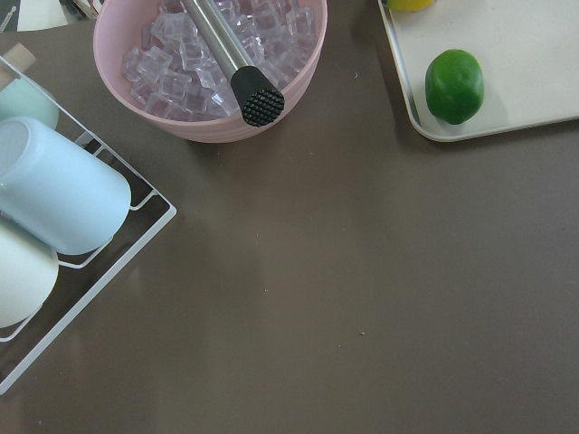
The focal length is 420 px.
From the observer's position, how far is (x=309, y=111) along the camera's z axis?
16.55 inches

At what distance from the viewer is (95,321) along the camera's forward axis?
379mm

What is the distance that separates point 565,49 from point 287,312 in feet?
1.216

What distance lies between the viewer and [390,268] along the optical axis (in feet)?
1.202

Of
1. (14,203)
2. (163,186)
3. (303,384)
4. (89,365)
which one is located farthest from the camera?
(163,186)

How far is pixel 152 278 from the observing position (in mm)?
385

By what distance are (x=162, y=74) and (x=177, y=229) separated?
0.141m

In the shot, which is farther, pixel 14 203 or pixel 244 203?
pixel 244 203

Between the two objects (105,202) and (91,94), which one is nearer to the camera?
(105,202)

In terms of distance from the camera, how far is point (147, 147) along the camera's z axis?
0.427 meters

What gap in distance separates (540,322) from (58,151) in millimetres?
380

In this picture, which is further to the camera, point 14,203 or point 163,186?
point 163,186

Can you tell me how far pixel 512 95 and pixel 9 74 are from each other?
412mm

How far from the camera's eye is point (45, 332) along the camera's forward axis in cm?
38.0

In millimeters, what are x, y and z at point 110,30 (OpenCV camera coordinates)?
(-157, -166, 368)

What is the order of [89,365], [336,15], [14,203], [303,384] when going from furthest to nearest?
[336,15] → [89,365] → [303,384] → [14,203]

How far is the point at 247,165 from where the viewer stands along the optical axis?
0.410 m

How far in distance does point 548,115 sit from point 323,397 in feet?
1.069

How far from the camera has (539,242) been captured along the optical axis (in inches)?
14.17

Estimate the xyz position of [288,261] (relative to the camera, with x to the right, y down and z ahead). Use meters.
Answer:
(-0.002, 0.038, 0.377)

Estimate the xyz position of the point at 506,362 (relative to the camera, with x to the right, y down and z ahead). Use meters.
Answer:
(0.172, 0.114, 0.335)

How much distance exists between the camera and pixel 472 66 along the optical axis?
14.24 inches

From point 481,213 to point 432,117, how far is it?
0.102 metres
